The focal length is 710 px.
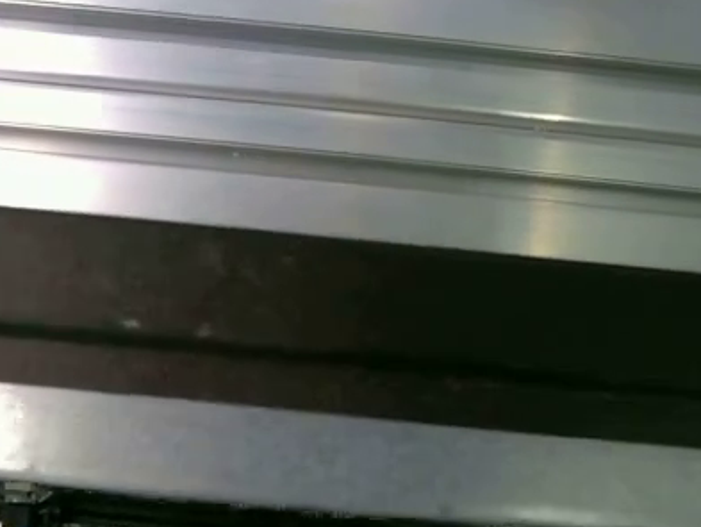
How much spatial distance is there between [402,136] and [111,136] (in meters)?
0.092

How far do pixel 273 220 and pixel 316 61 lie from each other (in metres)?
0.051

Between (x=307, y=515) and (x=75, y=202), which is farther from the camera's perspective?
(x=75, y=202)

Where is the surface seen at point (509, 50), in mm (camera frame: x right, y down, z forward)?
(48, -65, 230)

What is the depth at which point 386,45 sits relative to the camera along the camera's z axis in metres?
0.229

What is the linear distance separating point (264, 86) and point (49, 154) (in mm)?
71

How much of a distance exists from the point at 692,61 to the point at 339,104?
110mm

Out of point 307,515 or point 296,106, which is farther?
point 296,106

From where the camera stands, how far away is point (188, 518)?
0.182 m

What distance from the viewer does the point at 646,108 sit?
23.6 cm

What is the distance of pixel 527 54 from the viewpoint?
0.760 ft

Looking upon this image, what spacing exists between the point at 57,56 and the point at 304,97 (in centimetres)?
7.8

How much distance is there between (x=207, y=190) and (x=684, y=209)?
0.150m

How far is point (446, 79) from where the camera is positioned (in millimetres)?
231

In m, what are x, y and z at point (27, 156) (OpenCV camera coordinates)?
(-0.101, -0.034, 0.216)

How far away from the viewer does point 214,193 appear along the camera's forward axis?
223 mm

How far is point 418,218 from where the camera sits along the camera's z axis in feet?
0.757

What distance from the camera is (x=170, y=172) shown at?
22.2 cm

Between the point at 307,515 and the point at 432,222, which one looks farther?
the point at 432,222

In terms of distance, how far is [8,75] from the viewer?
21.5cm

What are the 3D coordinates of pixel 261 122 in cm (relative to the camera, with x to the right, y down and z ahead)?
(-2.8, -4.4, 22.6)
